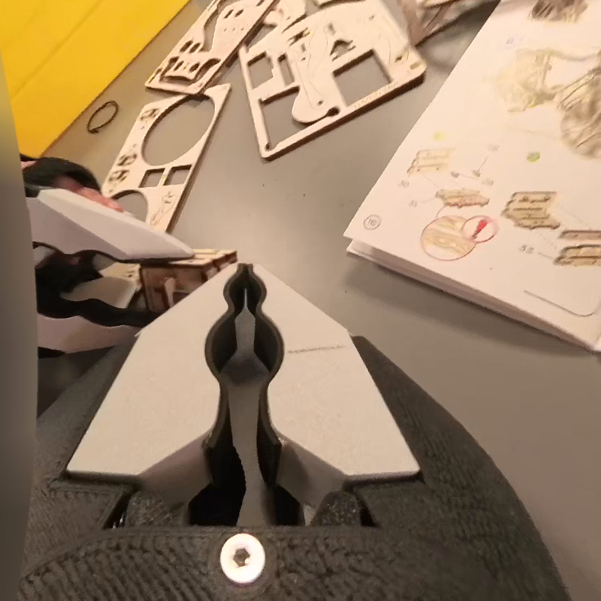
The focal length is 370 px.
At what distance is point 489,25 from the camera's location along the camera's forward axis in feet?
0.558

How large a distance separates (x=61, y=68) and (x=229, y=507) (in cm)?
39.3

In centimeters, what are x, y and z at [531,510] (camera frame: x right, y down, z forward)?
(6.3, 5.8, 11.4)

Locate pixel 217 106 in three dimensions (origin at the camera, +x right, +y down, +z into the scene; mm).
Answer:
(-59, -135, 252)

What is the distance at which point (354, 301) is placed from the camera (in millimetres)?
159

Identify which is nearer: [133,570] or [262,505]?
[133,570]

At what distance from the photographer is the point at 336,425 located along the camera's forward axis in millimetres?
75

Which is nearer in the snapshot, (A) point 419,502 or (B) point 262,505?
(A) point 419,502

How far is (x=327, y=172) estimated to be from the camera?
19.4 centimetres

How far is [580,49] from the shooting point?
154 mm

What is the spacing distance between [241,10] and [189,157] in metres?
0.146

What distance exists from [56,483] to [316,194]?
16.4 centimetres

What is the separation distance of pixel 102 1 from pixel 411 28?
28.1cm

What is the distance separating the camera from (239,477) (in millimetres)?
144

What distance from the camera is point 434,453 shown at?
0.072 meters

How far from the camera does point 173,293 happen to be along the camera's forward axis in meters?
0.146

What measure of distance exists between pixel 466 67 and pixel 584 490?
158 millimetres

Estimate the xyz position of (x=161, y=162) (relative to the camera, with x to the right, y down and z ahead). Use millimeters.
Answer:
(-101, -100, 256)

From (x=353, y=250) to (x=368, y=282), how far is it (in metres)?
0.017

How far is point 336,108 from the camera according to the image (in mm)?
208
